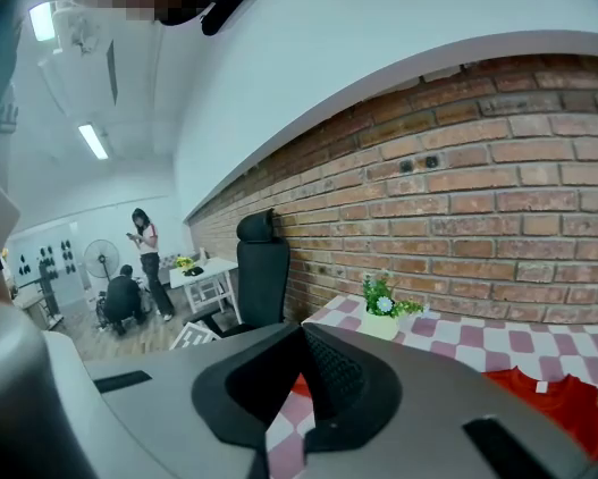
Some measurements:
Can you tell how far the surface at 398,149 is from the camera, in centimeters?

41.9 centimeters

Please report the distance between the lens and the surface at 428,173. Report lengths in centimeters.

37.8 centimeters

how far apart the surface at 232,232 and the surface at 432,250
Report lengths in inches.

57.8 inches

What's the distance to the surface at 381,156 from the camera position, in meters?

0.461 meters

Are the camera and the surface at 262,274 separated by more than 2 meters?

no

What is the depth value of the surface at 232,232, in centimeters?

149.5 centimeters

